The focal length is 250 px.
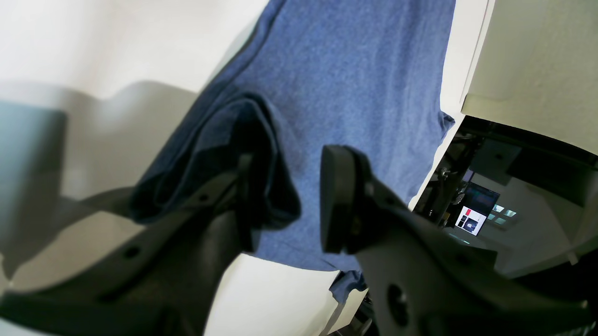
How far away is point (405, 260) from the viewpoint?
74mm

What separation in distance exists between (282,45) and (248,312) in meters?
0.227

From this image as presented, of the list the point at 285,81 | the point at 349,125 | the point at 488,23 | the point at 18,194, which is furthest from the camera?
the point at 488,23

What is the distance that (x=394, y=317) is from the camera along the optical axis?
0.262 feet

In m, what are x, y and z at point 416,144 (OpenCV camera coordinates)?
(0.183, -0.043, 0.414)

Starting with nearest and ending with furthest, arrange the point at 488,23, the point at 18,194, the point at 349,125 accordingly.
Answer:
the point at 18,194 → the point at 349,125 → the point at 488,23

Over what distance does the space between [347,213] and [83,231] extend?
0.384ft

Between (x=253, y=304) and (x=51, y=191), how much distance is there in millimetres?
188

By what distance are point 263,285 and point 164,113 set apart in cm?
18.1

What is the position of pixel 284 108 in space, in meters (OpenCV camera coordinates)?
(-0.013, -0.041, 0.168)

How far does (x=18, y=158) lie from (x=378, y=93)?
0.829 ft

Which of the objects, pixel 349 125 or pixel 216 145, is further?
pixel 349 125

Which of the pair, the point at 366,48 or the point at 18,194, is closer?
the point at 18,194

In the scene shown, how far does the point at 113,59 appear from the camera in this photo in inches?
3.88

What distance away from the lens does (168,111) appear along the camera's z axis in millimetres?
121

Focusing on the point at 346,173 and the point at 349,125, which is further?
the point at 349,125

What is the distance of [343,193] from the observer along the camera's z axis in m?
0.090

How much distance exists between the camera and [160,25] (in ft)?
0.348

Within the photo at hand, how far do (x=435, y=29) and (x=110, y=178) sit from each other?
1.167 feet

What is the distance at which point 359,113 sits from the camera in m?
0.243

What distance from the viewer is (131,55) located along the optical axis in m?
0.102

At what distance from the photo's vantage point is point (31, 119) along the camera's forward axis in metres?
0.088

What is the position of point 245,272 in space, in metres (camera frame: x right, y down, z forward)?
(-0.048, 0.085, 0.211)
